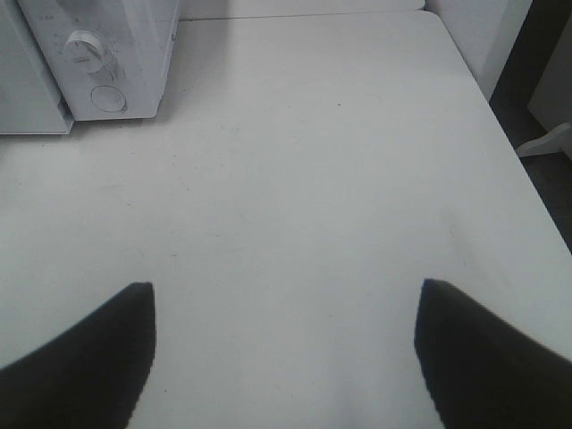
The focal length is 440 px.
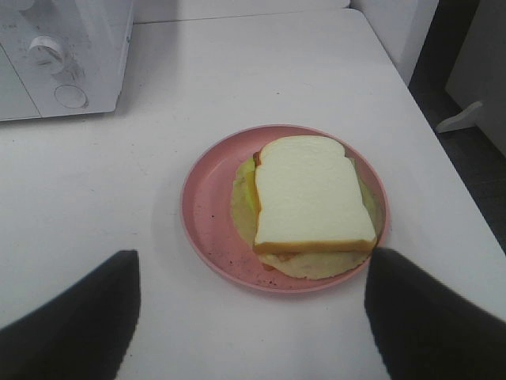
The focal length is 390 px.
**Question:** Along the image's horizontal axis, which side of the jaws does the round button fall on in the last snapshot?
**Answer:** left

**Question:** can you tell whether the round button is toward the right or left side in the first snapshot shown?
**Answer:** left

